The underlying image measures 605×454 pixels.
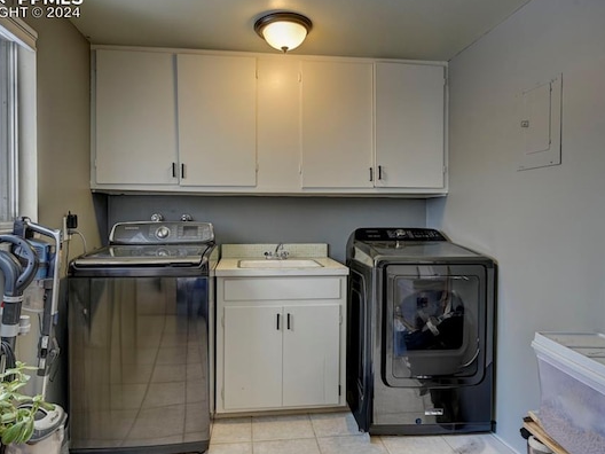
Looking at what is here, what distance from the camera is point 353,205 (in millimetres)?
3018

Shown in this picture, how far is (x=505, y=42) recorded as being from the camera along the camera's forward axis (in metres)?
2.07

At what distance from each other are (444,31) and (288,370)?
7.18 ft

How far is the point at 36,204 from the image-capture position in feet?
5.84

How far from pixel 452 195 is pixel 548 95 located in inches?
39.5

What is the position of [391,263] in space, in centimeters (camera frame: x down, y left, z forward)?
(20, -49, 216)

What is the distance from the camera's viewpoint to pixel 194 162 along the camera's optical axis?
2.51 m

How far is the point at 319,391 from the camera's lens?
7.86ft

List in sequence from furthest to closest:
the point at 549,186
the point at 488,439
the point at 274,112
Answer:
the point at 274,112
the point at 488,439
the point at 549,186

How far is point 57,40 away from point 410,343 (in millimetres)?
2440

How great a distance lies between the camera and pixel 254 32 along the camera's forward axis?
88.0 inches

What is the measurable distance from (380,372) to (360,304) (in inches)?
16.0

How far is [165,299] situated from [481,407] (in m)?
1.83

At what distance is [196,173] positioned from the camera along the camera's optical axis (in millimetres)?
2516

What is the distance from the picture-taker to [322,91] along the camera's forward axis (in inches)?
102

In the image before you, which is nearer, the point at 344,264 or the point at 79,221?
the point at 79,221

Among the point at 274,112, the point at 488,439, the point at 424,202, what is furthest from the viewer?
the point at 424,202

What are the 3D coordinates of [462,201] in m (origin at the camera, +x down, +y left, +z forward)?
(-0.17, -1.05, 2.56)

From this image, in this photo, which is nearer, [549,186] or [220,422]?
[549,186]

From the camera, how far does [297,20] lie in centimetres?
202

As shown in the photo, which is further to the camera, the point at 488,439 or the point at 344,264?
the point at 344,264

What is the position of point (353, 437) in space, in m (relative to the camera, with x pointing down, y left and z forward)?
(1.18, -0.29, 2.21)

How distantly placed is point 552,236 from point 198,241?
1978 mm
